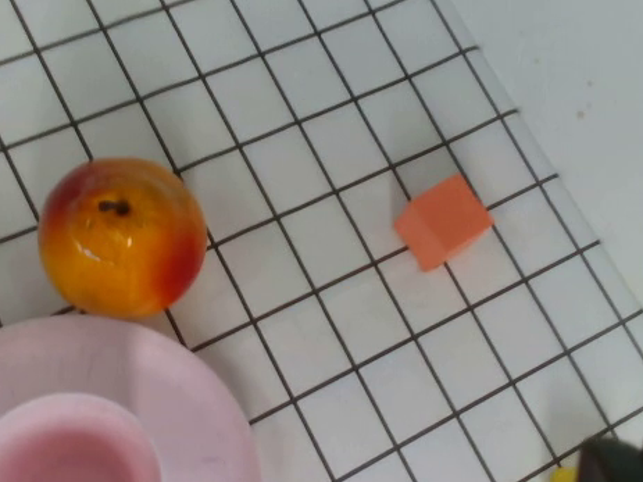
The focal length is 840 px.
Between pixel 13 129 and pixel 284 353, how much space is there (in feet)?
0.672

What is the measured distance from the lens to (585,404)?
509 mm

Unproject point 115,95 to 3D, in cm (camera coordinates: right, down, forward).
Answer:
(-12.4, -8.8, 50.9)

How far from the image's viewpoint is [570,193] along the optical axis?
537mm

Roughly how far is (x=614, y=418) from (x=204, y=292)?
0.256 m

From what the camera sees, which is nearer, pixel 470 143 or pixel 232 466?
pixel 232 466

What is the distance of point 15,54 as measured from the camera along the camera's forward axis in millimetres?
503

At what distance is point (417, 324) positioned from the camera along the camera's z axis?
506 millimetres

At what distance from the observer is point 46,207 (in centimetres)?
41.4

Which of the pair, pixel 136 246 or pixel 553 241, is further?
pixel 553 241

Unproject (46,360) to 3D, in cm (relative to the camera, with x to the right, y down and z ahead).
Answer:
(-14.3, 6.2, 43.1)

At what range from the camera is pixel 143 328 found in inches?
17.54

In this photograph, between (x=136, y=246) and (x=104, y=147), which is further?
(x=104, y=147)

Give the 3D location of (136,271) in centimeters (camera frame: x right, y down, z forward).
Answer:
(-8.9, 1.5, 40.3)

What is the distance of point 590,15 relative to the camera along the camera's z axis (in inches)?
17.63

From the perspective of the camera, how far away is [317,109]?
1.752ft

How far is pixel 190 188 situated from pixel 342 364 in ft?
0.453

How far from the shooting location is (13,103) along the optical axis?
494 millimetres

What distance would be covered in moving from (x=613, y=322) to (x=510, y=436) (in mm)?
100

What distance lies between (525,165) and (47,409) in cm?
33.3

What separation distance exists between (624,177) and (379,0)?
0.201m
